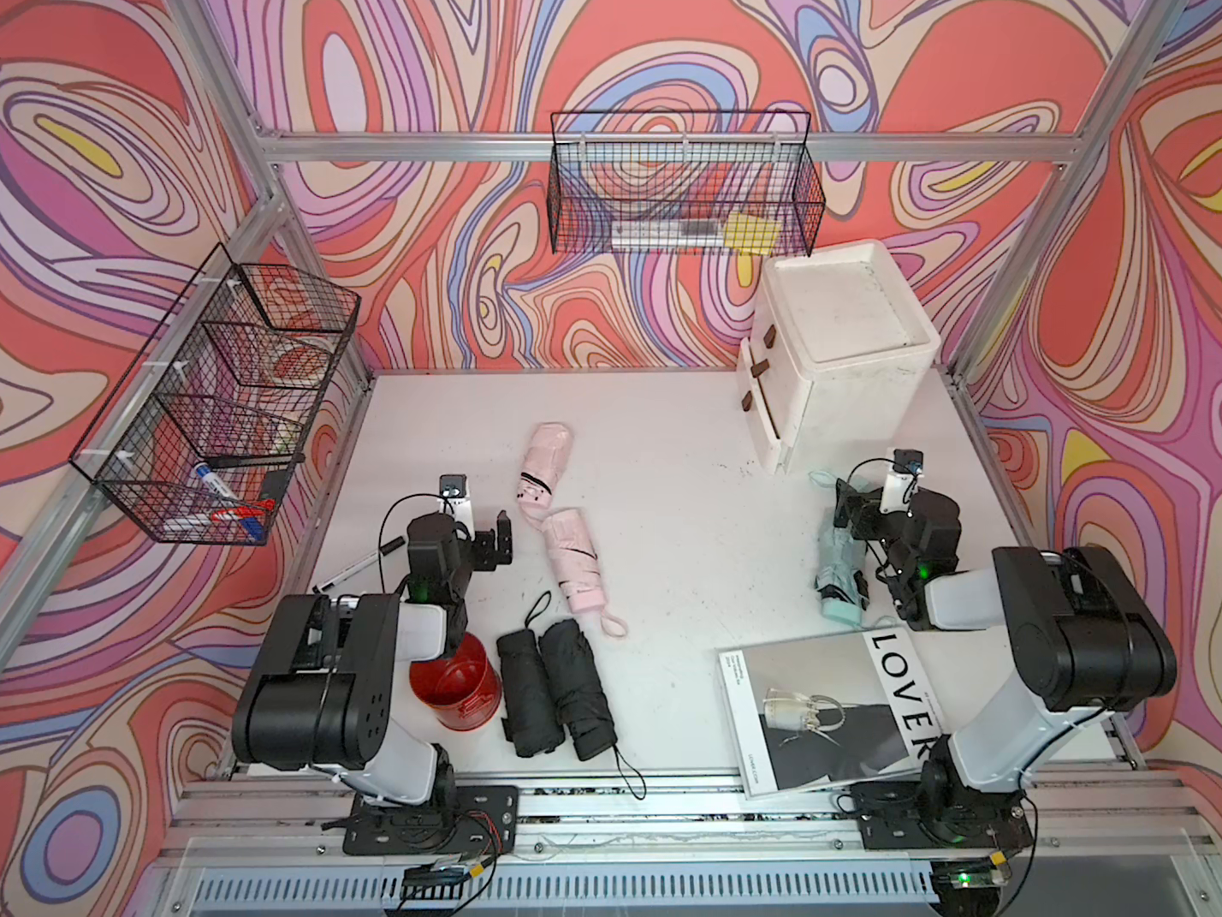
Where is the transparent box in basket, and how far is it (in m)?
(685, 233), 0.838 m
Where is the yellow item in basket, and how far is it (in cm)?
(742, 228), 92.0 cm
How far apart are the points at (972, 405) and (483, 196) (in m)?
0.985
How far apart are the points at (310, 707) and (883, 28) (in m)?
0.993
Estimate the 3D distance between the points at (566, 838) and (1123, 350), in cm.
95.8
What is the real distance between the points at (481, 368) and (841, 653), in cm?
84.7
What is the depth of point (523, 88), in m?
0.879
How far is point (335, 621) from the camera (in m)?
0.528
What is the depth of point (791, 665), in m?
0.826
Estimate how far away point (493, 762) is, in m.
0.800
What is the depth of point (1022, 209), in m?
1.012
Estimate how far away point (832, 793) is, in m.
0.777
